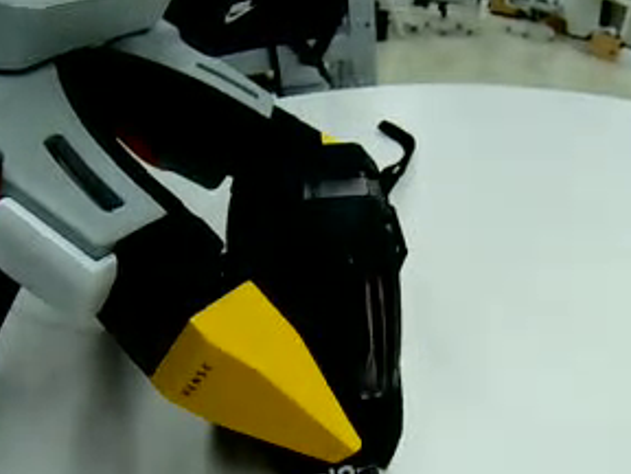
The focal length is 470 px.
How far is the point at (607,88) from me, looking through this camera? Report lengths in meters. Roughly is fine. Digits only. 2.46
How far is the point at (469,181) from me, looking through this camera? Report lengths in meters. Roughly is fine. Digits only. 0.28
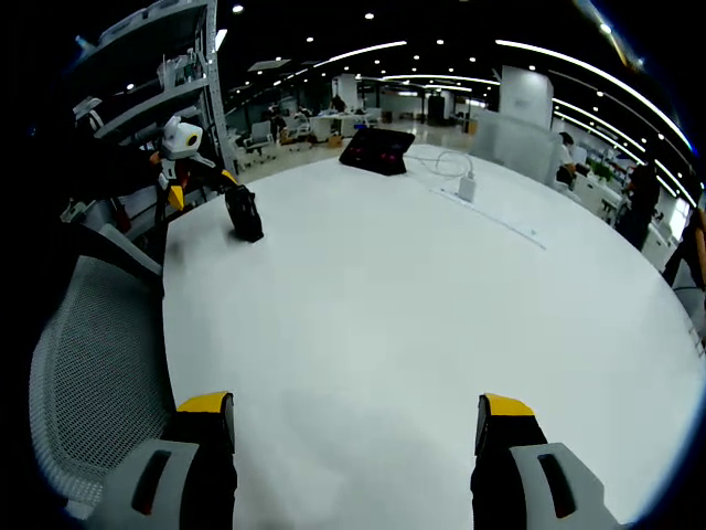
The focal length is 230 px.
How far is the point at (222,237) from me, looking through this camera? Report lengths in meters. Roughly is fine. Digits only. 0.40
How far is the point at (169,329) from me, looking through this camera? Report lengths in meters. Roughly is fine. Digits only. 0.24
